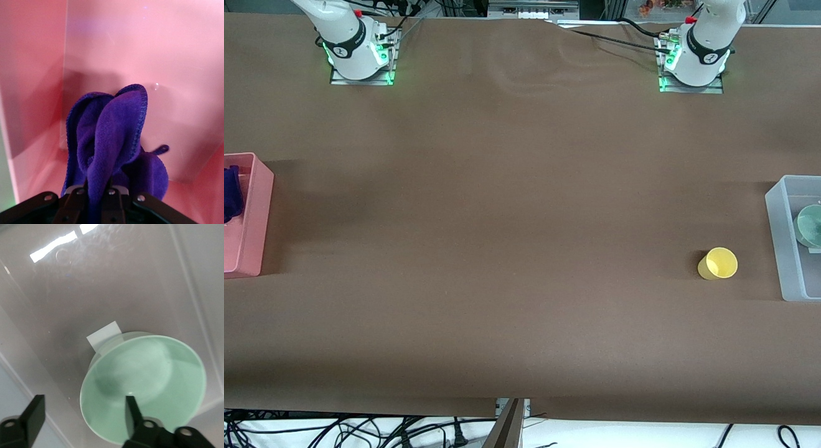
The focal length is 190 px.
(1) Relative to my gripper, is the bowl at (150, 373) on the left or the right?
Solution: Right.
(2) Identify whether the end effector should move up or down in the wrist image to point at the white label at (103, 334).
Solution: Up.
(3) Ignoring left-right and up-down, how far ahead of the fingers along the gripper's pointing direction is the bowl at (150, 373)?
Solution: Approximately 2.3 inches.
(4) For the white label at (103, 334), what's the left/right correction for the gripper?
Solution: 0.7 inches to the right.
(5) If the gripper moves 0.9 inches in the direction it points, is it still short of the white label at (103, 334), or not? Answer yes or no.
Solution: Yes.
